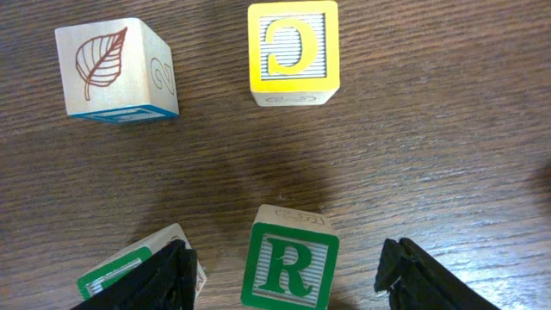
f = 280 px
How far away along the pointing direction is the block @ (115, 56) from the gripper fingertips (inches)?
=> 1.3 in forward.
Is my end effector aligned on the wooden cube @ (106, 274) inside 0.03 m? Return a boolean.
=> false
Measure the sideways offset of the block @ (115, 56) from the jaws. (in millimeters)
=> 57 mm left.
